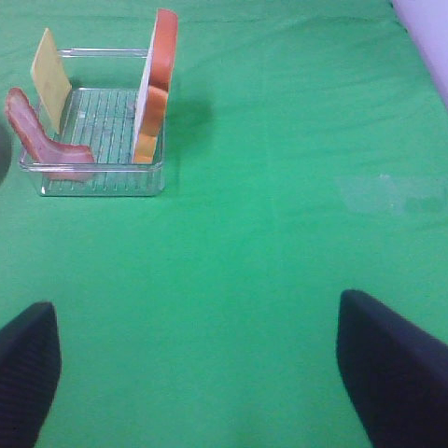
Q1. Along the approach axis only, how far from the fingertips to the bacon strip seen at (43,148), in centimeters?
A1. 35.6 centimetres

Q2. Give the lateral move that would center the gripper on the bacon strip seen at (43,148). Answer in centimeters.
A2. 13.9 centimetres to the left

